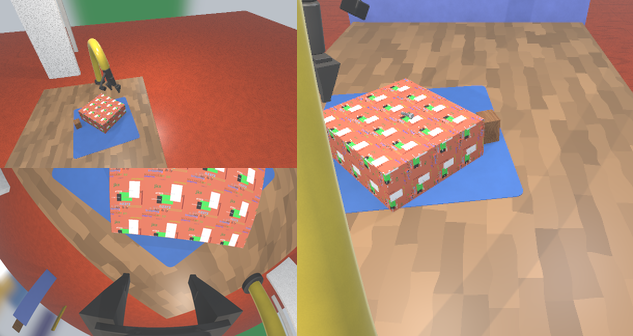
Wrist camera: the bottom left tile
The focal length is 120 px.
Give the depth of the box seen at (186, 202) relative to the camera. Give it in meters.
0.15 meters
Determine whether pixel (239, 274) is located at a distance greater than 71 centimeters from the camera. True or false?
false
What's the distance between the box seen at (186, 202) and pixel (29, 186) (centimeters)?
43 centimeters
